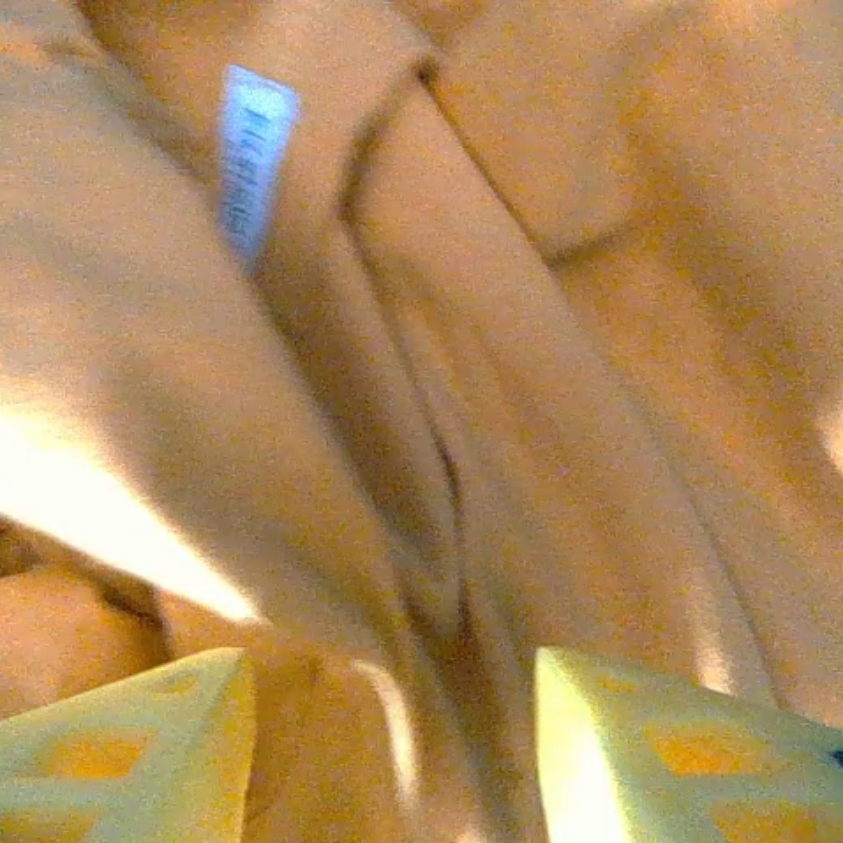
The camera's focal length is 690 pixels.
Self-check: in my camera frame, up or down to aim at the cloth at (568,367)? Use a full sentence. In the camera picture, the jaws need to travel toward the cloth at (568,367) by going up.
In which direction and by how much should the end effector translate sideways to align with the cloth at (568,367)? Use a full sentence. The lateral move that lines the hand up with the cloth at (568,367) is 0.030 metres to the right.
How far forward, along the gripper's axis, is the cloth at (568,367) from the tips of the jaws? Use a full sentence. In the gripper's forward direction, the gap from the tips to the cloth at (568,367) measures 0.042 metres.
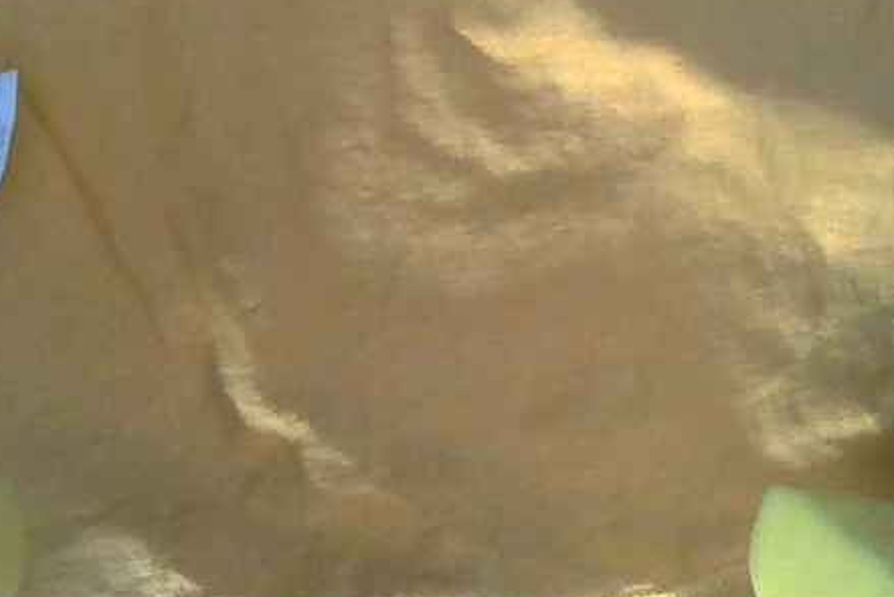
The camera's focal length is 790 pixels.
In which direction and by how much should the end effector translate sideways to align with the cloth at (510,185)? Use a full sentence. The lateral move that lines the hand up with the cloth is 0.032 metres to the right.
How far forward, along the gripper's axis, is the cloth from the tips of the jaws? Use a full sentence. In the gripper's forward direction, the gap from the tips to the cloth measures 0.124 metres.
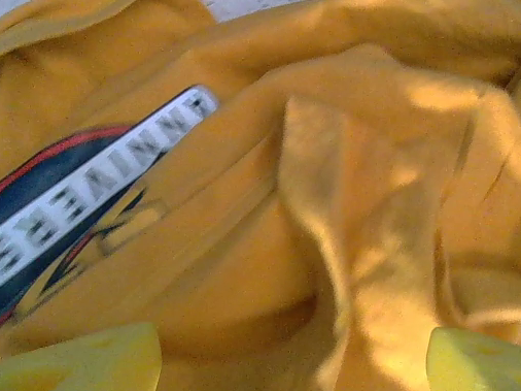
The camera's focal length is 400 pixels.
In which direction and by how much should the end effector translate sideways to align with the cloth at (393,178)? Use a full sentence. The lateral move that lines the hand up with the cloth at (393,178) is 0.041 metres to the right.
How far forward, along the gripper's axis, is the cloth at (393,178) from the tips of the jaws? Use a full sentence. In the gripper's forward direction, the gap from the tips to the cloth at (393,178) measures 0.084 metres.
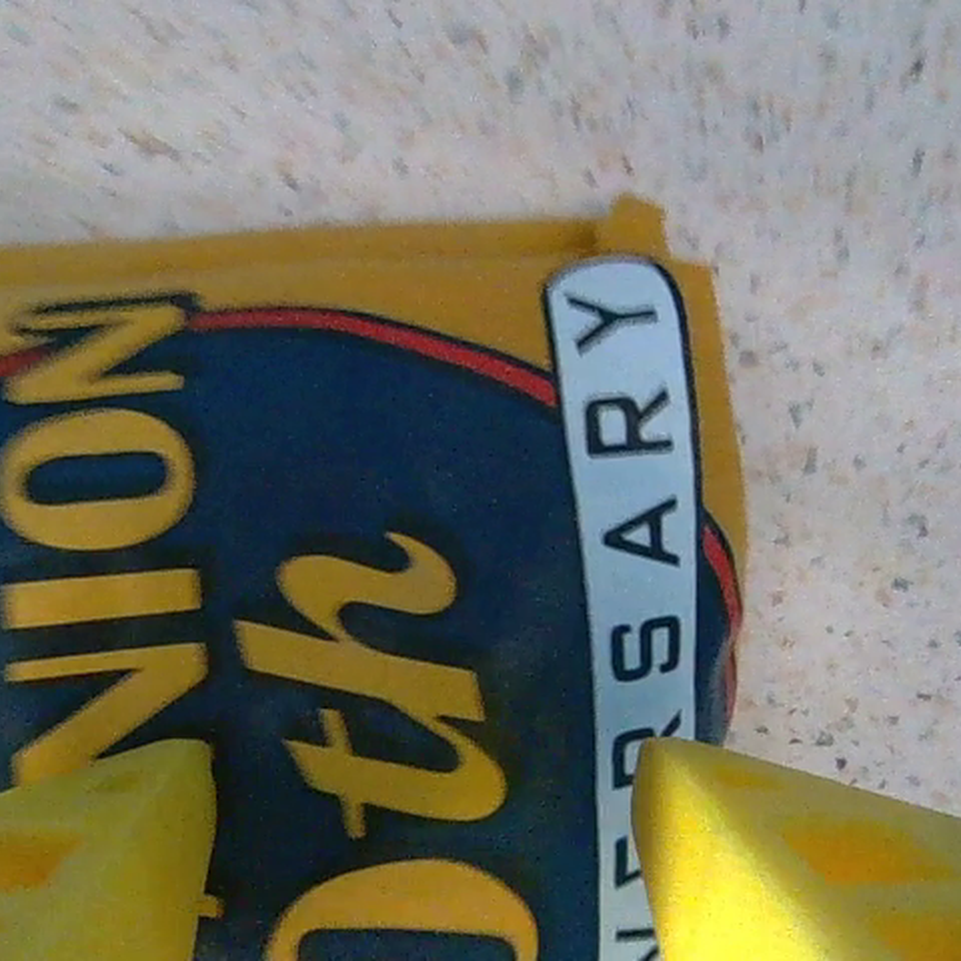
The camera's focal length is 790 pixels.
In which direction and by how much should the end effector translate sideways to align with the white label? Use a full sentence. The lateral move that lines the hand up with the white label is 0.025 metres to the right.
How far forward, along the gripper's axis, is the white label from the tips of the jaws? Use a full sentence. In the gripper's forward direction, the gap from the tips to the white label measures 0.035 metres.
